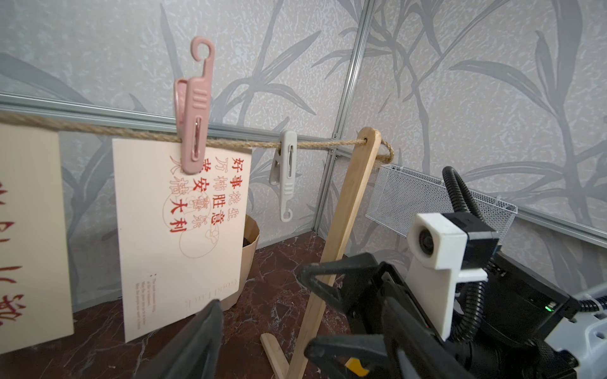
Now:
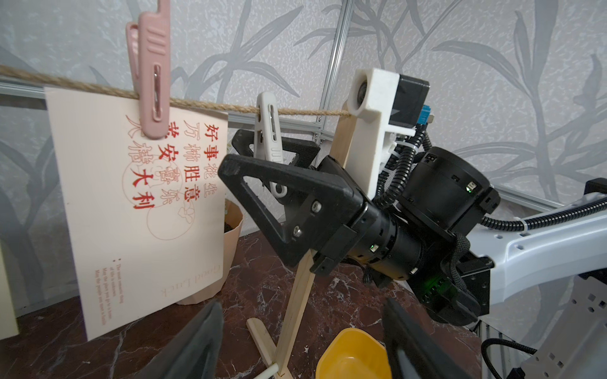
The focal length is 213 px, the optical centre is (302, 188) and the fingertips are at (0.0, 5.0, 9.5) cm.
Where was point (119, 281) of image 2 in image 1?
[153, 292]
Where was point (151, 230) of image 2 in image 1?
[182, 249]
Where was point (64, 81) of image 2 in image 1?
[126, 132]
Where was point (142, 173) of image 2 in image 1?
[178, 203]
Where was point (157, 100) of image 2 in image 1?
[196, 143]
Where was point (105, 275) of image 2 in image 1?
[143, 288]
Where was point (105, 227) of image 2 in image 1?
[146, 251]
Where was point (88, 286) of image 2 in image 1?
[130, 297]
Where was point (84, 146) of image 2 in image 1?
[136, 183]
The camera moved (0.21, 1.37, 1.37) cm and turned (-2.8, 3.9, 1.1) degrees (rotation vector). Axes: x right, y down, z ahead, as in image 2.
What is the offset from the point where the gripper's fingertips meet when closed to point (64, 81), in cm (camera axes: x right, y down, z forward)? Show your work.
In image 1: (126, 132)
Lens distortion: small
With the camera's turn undone = (126, 132) rotated by (2.8, -3.9, -1.1) degrees = (96, 121)
Disparity in y = 121 - 81 = 40 px
Pixels from centre = 121 - 188 = -67 px
Depth = (focal length · move down - pixels from centre · move ahead) / disparity = (213 · 1.37 - (-67) · 1.37) / 40 = (291.81 - (-91.79)) / 40 = 383.6 / 40 = 9.6 cm
Right of the camera ≈ -10.8 cm
Down from the camera ≈ -4.6 cm
From the fingertips = (right, down, depth) - fingertips = (-10.8, -4.6, 9.6) - (0.0, 5.0, 9.5) = (-10.8, -9.6, 0.1) cm
Would the fingertips close on that exact spot? no
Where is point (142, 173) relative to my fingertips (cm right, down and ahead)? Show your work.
In image 1: (178, 203)
Lens distortion: small, but non-square pixels can throw off triangulation
Estimated depth ≈ 13.2 cm
Right of the camera = (x - centre x) · depth / focal length = (142 - 302) · 13.2 / 213 = -9.9 cm
Down from the camera = (y - centre y) · depth / focal length = (173 - 188) · 13.2 / 213 = -0.9 cm
From the fingertips = (right, down, depth) - fingertips = (-9.9, -0.9, 13.2) - (0.0, 5.0, 9.5) = (-9.9, -5.9, 3.7) cm
Would the fingertips close on that exact spot? no
